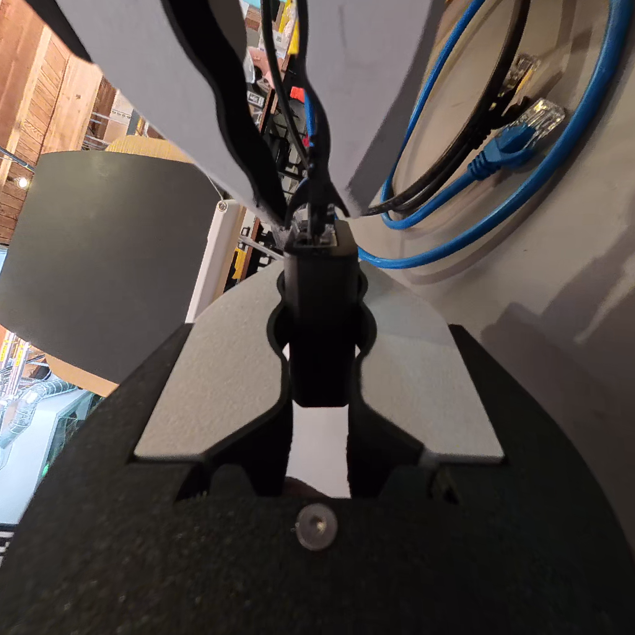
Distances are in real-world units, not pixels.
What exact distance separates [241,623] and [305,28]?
0.289ft

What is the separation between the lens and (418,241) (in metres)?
0.206

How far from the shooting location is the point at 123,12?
0.190 feet

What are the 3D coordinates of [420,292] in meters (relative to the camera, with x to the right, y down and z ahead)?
(0.060, -0.016, 0.193)

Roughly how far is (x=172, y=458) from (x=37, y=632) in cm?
2.5

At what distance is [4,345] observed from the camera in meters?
4.199

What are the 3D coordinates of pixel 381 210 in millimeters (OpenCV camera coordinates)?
(42, -71, 214)

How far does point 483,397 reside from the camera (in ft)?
0.243

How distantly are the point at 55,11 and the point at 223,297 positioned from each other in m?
0.071

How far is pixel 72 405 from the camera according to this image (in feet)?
16.343

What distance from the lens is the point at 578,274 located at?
0.351 feet

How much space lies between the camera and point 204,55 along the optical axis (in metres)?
0.064

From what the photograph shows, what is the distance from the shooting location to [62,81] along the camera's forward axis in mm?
4292

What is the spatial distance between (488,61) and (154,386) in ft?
0.746

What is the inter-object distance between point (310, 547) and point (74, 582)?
1.21 inches

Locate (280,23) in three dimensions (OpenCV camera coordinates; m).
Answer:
(-0.281, -2.280, 2.424)

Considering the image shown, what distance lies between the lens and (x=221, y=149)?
0.077m

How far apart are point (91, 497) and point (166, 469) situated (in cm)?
1.2
